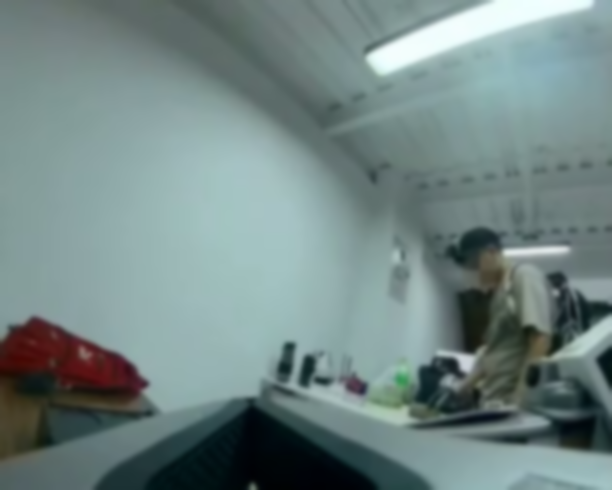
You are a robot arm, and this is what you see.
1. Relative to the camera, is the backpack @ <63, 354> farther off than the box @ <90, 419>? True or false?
true
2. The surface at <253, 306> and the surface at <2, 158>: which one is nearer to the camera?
the surface at <2, 158>
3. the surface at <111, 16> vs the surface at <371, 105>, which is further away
the surface at <371, 105>
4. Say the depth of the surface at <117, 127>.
~44.3 in
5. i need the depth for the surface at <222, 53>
~66.1 in
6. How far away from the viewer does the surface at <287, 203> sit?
~80.6 in
